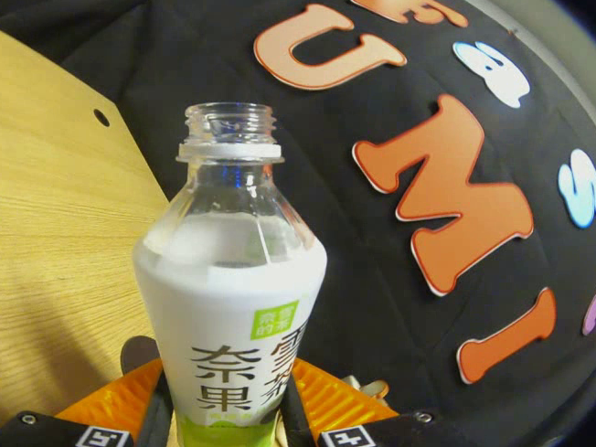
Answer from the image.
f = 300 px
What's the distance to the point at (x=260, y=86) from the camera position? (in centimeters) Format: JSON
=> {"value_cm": 53.5}
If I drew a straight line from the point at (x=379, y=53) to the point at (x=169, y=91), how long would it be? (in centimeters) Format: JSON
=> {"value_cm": 48.7}
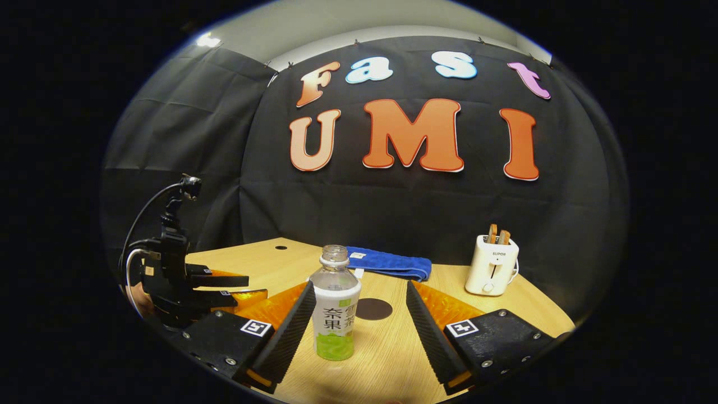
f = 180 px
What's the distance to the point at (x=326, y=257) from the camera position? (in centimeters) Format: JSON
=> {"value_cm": 16.7}
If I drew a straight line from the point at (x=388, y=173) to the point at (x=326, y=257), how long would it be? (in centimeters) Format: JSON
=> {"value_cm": 47.7}
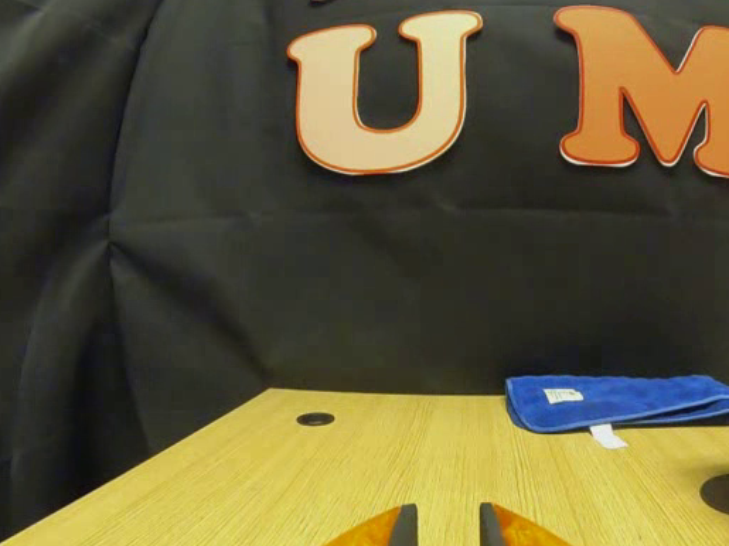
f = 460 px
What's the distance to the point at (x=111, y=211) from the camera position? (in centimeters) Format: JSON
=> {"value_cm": 70.7}
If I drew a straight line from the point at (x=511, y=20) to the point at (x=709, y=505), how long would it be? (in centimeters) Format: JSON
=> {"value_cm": 79.6}
